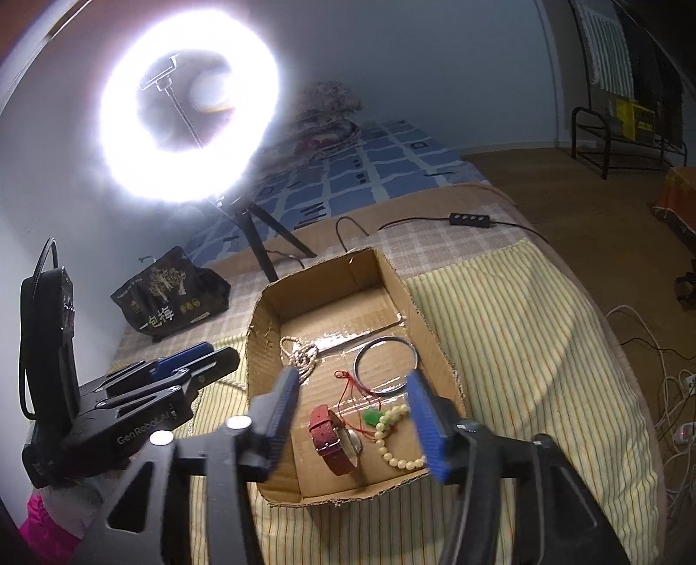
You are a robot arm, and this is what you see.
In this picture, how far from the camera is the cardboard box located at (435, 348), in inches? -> About 8.4in from the camera.
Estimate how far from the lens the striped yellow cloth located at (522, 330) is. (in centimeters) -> The striped yellow cloth located at (522, 330) sits about 24.5cm away.
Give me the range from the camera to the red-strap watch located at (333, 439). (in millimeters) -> Somewhere near 182mm.
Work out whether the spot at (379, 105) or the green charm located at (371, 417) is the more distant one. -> I think the spot at (379, 105).
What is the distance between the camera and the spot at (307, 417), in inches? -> Estimated at 10.4in.
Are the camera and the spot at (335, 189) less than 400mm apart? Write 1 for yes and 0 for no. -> 0
